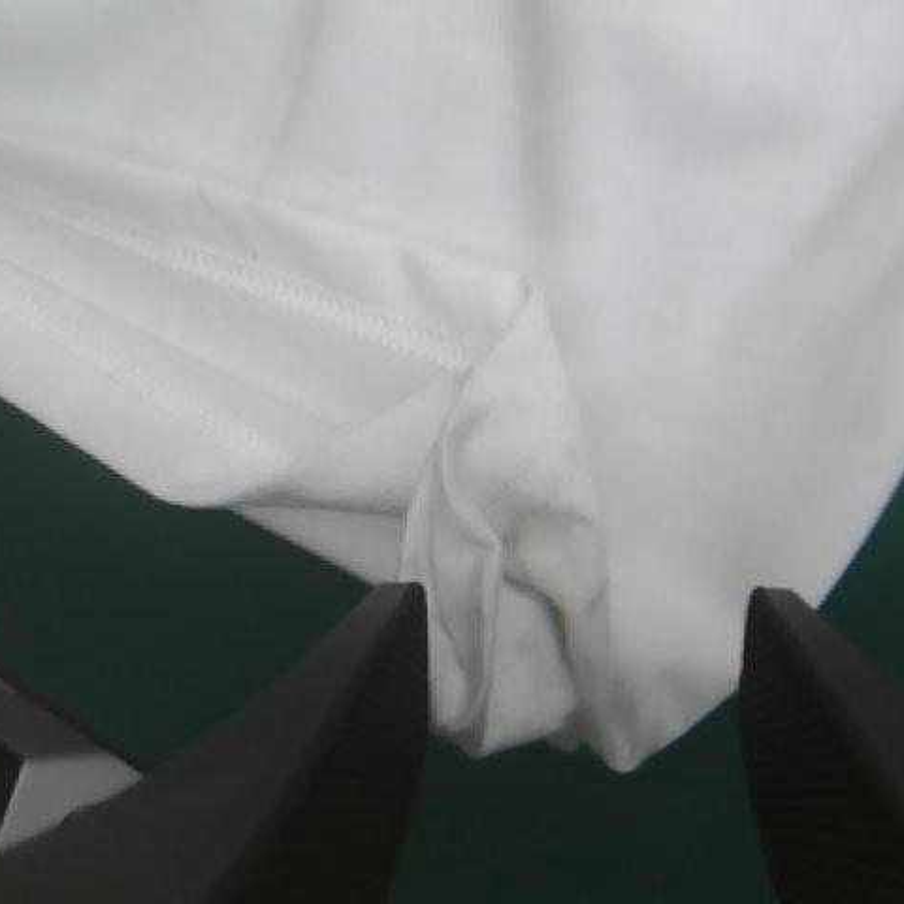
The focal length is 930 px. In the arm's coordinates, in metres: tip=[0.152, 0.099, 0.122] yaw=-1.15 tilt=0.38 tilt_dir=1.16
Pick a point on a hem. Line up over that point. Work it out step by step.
Hem: pixel (520, 603)
Where the gripper would land: (642, 573)
Gap right in the image ≈ -0.020 m
Gap up in the image ≈ -0.004 m
Image right, in the arm's axes = (cos(yaw), sin(yaw)) = (cos(-1.15), sin(-1.15)) = (0.408, -0.913)
Image up, in the arm's axes = (-sin(yaw), cos(yaw)) = (0.913, 0.408)
Move = gap right · image right + gap up · image up = -0.020 · (0.408, -0.913) + (-0.004) · (0.913, 0.408) = (-0.012, 0.017) m
Target = tip + move = (0.152, 0.099) + (-0.012, 0.017) = (0.140, 0.116) m
Length of the move = √((-0.012)² + 0.017²) = 0.021 m
Already lined up (within 0.02 m)? 0.021 ≥ 0.02, so no
